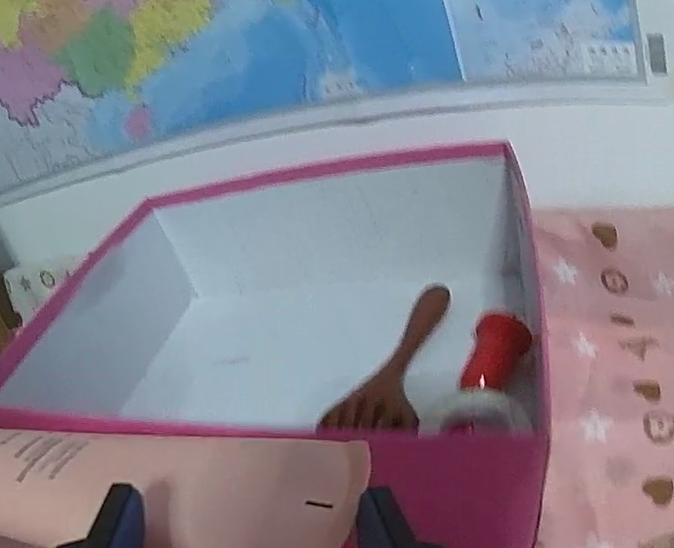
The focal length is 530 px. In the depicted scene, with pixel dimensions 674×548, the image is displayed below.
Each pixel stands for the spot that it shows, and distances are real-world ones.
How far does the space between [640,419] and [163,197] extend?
377mm

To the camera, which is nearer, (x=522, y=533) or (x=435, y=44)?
(x=522, y=533)

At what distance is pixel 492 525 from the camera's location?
17.5cm

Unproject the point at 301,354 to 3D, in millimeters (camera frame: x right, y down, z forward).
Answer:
(-25, 56, 369)

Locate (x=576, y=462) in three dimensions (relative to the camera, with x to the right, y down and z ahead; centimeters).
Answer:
(12.8, 9.1, 24.4)

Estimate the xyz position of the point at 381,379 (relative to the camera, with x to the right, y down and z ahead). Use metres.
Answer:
(0.026, 0.060, 0.304)

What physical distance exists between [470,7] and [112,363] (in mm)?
358

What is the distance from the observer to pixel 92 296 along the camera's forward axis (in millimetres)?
350

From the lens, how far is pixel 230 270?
1.470 feet

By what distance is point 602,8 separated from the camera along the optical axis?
0.29 metres

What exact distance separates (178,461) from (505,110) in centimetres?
32.3

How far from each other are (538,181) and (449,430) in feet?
0.67

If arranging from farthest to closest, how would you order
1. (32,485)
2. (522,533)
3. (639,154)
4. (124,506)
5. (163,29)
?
(163,29) → (639,154) → (522,533) → (32,485) → (124,506)

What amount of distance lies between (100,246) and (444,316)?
0.25 metres

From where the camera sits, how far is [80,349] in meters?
0.33

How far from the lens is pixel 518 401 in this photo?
0.27 meters

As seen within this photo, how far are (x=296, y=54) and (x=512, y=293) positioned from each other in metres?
0.23

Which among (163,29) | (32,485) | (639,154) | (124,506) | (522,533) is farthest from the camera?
(163,29)

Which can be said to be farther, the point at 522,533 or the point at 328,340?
the point at 328,340

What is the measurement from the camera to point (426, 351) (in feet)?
1.11

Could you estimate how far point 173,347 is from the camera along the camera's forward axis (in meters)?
0.42

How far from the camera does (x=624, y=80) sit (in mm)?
310

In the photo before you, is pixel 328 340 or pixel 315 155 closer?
pixel 328 340
